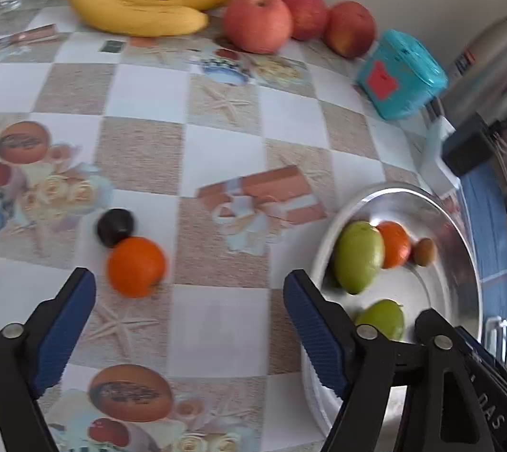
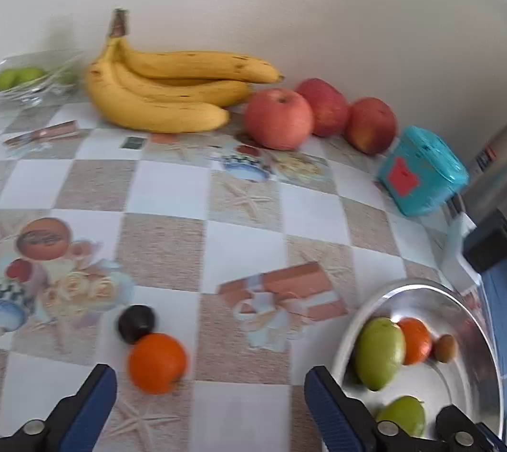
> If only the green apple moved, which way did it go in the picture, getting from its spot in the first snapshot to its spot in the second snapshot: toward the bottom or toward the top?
Toward the bottom.
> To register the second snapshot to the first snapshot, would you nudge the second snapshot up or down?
Up.
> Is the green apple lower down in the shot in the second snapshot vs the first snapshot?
Yes.
